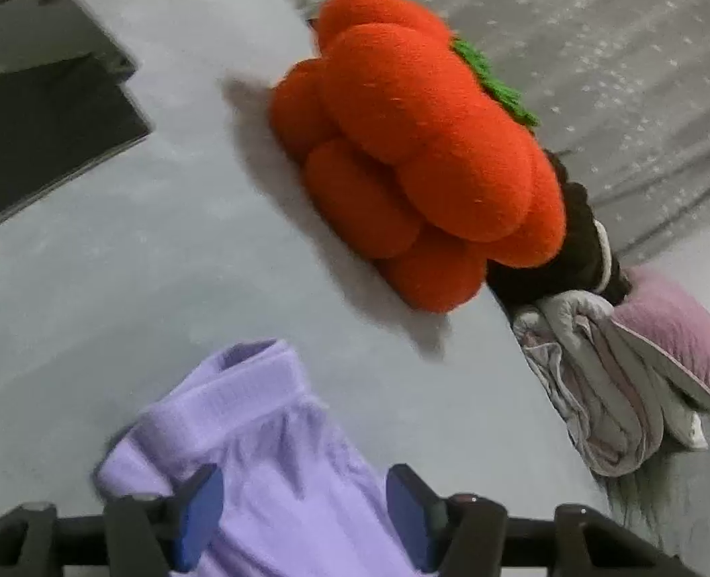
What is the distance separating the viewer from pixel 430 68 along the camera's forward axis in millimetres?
411

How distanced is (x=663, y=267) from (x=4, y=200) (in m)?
2.821

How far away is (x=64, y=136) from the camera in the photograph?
9.24 inches

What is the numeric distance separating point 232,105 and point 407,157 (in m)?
0.196

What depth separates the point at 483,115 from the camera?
43.6cm

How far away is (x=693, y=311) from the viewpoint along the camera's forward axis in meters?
1.063

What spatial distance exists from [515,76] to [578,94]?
331 mm

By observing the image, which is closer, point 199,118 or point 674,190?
point 199,118

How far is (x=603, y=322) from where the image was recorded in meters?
1.074

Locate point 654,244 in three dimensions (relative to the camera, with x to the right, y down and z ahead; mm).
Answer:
(1663, -294, 2412)

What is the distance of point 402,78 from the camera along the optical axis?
0.399 m

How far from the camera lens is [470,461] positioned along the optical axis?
1.599ft

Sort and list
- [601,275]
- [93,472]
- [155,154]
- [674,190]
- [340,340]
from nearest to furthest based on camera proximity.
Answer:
[93,472] < [155,154] < [340,340] < [601,275] < [674,190]

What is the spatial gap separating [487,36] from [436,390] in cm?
226.4

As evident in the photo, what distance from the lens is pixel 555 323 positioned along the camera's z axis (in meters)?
1.121

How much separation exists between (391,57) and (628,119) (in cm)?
237.5

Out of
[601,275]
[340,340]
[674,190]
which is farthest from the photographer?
[674,190]

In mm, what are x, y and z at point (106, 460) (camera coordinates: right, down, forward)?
(-93, 63, 163)

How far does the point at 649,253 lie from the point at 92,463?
288.1 centimetres

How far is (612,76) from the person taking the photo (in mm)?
2142

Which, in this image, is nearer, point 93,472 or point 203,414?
point 93,472

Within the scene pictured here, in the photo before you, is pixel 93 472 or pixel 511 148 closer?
pixel 93 472

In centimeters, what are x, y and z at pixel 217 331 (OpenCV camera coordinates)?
(-7.5, 2.3, 26.8)
